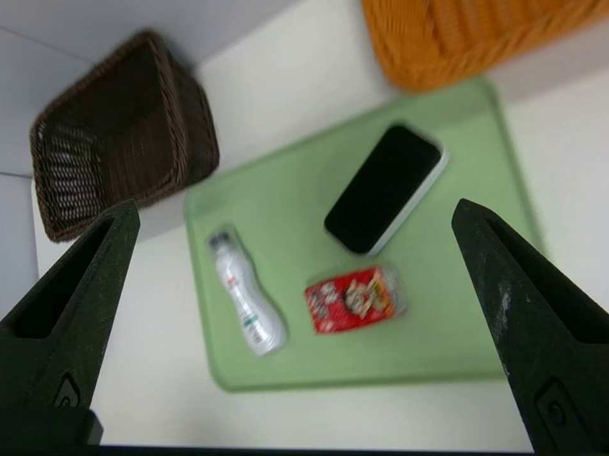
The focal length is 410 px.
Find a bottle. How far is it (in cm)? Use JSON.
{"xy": [259, 320], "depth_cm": 44.8}
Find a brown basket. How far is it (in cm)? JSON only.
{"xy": [124, 146], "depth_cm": 64.5}
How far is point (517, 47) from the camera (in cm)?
29.5
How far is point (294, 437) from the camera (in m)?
0.46
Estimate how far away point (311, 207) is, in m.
0.46
